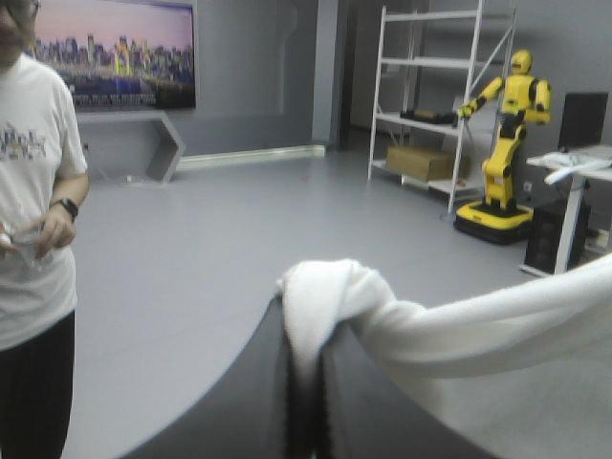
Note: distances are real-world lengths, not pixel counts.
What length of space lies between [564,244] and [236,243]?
211.8 cm

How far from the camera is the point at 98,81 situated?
410.1 centimetres

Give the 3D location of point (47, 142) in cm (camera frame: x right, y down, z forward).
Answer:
(-50.7, -12.7, 95.0)

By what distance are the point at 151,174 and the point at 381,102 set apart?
8.303ft

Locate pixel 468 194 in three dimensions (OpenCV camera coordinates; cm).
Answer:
(148.0, -10.1, 423.5)

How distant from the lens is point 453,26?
4.28 metres

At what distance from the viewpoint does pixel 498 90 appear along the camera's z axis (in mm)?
3709

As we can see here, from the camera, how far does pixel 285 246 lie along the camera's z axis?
3.32 metres

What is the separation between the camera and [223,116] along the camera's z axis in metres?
4.90

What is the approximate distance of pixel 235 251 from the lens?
10.457 feet

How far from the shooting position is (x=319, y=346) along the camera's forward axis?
91mm

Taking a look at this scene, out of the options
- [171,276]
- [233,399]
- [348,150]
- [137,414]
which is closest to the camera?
[233,399]

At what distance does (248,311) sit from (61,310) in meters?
1.48

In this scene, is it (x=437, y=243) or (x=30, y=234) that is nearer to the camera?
(x=30, y=234)

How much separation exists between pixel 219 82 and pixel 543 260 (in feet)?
10.97

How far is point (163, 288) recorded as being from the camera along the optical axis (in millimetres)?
2693

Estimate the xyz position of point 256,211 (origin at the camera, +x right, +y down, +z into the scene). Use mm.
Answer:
(-376, 49, 3911)

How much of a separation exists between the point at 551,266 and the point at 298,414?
3.48 m

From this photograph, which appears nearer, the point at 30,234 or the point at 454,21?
the point at 30,234

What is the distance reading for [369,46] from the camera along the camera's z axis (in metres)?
5.26

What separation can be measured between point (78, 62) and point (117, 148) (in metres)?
0.80

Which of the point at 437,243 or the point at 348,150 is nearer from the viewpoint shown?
the point at 437,243

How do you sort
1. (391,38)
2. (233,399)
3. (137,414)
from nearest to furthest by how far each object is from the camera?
(233,399) → (137,414) → (391,38)
